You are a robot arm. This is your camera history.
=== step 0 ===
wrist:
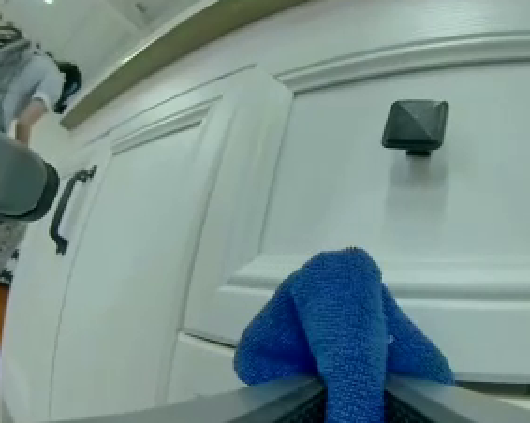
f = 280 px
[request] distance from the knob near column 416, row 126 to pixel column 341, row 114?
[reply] about 0.063m
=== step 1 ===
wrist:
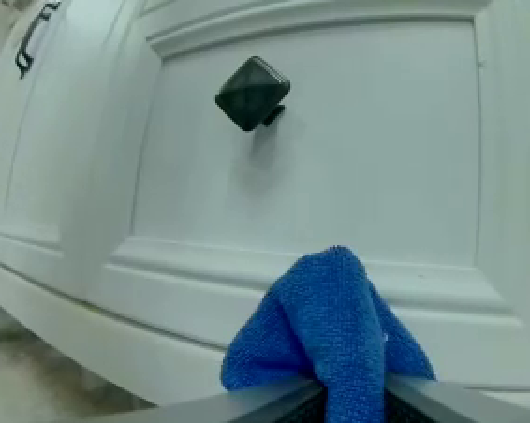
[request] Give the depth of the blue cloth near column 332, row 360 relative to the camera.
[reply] about 0.084m
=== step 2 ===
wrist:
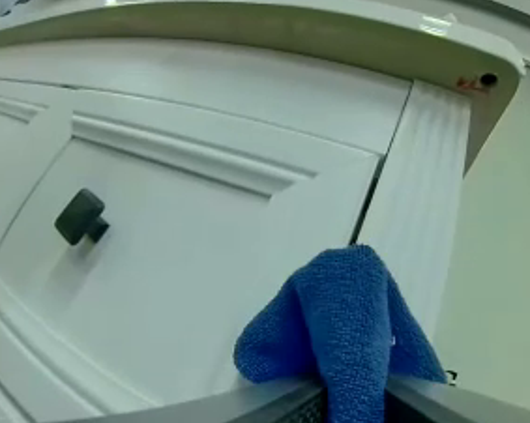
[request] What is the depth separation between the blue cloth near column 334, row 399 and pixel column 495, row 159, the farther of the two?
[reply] about 0.807m
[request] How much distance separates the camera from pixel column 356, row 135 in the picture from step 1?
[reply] about 0.120m
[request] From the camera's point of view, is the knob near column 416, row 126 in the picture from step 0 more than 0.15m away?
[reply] no
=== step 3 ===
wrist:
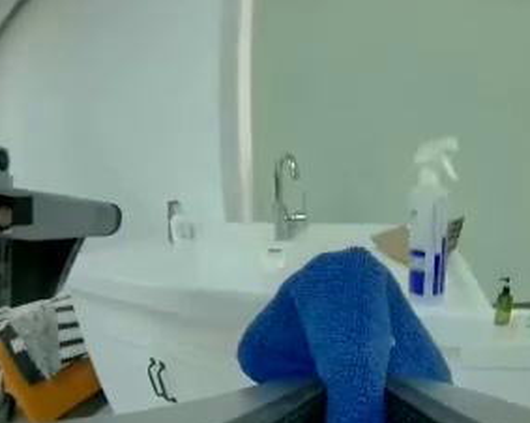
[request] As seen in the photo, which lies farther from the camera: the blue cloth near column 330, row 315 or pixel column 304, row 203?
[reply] pixel column 304, row 203
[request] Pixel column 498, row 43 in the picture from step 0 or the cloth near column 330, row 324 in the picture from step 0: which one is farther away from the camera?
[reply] pixel column 498, row 43 in the picture from step 0
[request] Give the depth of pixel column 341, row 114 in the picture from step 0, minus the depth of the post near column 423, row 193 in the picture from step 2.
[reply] 0.030m
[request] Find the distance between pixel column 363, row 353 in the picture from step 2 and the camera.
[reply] about 0.082m
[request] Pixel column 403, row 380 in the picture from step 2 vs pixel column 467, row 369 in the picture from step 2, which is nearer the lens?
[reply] pixel column 403, row 380 in the picture from step 2
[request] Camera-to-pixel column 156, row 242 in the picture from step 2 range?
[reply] about 0.168m
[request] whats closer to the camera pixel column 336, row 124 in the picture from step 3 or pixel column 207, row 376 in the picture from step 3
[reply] pixel column 207, row 376 in the picture from step 3
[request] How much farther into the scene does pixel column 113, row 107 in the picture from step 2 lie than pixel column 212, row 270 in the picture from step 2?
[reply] about 0.086m
